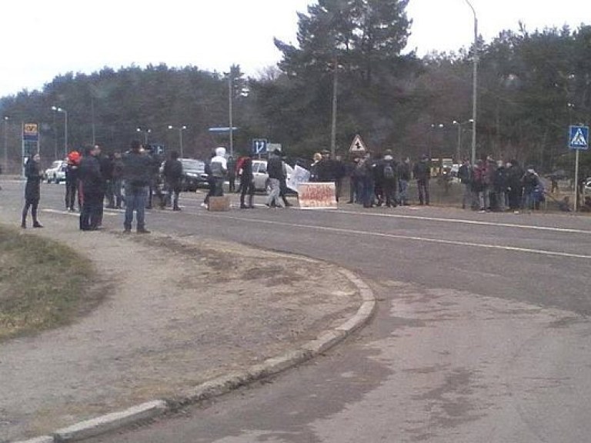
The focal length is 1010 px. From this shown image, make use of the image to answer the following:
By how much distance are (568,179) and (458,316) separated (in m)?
42.5

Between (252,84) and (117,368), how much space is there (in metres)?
55.0

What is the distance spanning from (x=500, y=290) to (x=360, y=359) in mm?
4441

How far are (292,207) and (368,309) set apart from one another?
723 inches

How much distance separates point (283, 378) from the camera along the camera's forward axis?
8.70 m

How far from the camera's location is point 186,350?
9.62 m

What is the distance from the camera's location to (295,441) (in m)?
6.76

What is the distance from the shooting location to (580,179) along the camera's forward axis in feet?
132

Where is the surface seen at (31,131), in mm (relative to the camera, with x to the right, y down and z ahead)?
(-7673, -2610, 29344)

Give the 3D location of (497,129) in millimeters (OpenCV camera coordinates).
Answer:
(11768, -5357, 58719)

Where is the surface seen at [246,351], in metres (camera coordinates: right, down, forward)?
(-0.46, 1.23, 9.48)

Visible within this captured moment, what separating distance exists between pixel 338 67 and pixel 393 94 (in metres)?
3.89

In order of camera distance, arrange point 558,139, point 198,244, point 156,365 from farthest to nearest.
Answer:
point 558,139 > point 198,244 > point 156,365

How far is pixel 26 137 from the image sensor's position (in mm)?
30703

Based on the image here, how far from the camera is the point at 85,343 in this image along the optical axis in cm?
1014

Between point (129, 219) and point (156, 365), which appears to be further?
point (129, 219)

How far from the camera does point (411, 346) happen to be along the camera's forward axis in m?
9.89

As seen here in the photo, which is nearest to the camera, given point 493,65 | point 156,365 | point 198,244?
point 156,365

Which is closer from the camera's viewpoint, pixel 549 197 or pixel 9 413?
pixel 9 413

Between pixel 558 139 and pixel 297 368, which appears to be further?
pixel 558 139

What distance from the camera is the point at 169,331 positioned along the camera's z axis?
10.6 m

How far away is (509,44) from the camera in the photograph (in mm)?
74812

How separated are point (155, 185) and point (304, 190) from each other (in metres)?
4.43
